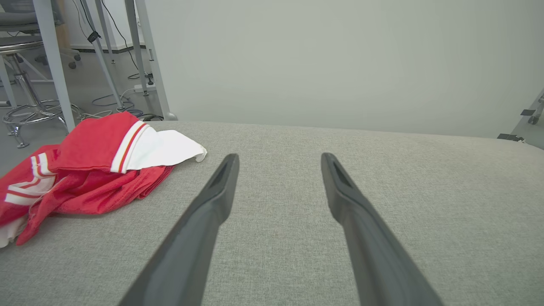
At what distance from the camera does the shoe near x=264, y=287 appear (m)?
I'd need a view that shows the shoe, and this one doesn't.

